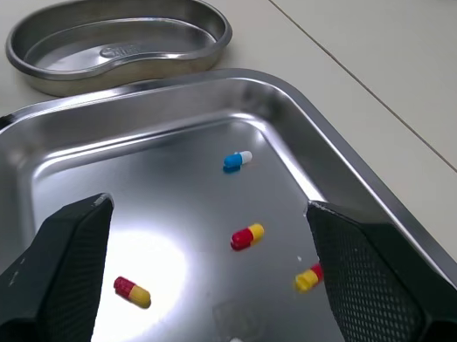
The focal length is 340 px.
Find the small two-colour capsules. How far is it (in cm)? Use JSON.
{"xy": [248, 235], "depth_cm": 18.7}
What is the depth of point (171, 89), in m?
0.233
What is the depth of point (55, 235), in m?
0.071
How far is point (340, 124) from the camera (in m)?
0.249
